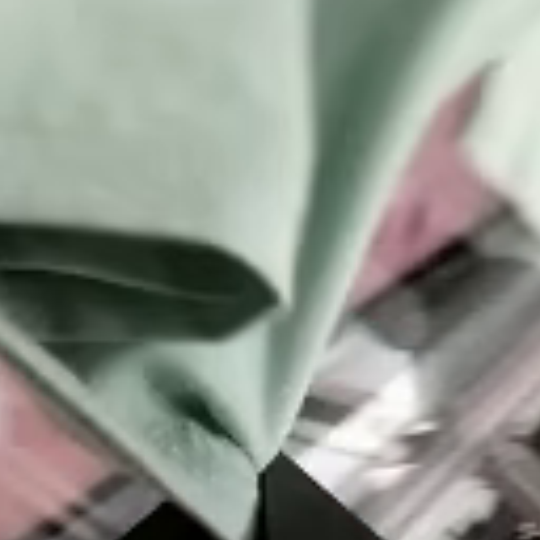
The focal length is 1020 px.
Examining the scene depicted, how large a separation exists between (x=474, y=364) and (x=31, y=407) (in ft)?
0.955

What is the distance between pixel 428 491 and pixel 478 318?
9.6cm

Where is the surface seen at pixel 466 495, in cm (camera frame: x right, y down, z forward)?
(10.3, 11.9, 53.0)

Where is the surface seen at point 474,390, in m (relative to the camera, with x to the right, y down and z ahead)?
(0.106, 0.062, 0.523)

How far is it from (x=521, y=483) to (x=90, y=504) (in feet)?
0.927

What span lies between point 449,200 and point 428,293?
0.041m

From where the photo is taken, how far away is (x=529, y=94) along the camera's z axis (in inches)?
17.28

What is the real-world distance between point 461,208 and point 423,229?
0.097ft

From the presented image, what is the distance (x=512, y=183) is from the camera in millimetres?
462

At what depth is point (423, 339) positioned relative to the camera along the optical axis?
44.5 cm

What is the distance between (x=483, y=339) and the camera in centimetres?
49.9

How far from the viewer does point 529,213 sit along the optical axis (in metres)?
0.490

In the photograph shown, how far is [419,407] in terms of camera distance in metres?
0.465

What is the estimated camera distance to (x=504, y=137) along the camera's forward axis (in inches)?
17.16

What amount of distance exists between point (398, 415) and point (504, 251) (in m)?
0.096

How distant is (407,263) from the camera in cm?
41.0

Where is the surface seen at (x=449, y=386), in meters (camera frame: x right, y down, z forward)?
(0.086, 0.056, 0.487)

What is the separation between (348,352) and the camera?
39.1cm
